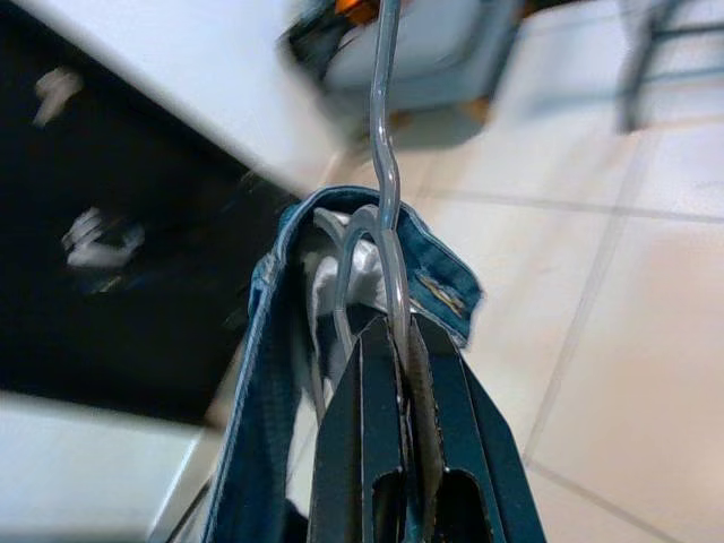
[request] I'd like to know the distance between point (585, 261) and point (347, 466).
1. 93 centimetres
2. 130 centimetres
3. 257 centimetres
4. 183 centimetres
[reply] 1
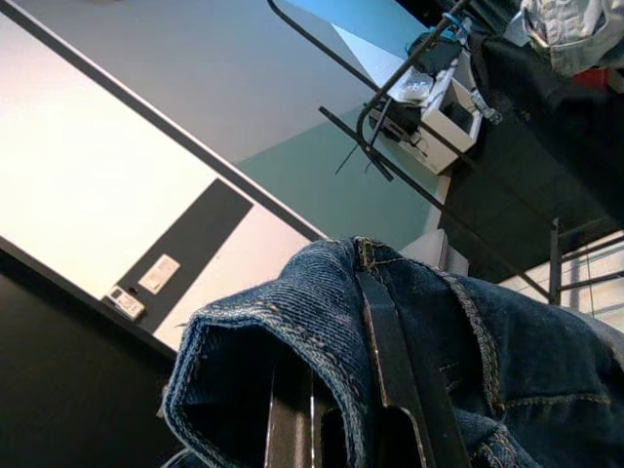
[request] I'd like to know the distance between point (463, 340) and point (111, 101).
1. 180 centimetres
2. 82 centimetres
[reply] 1
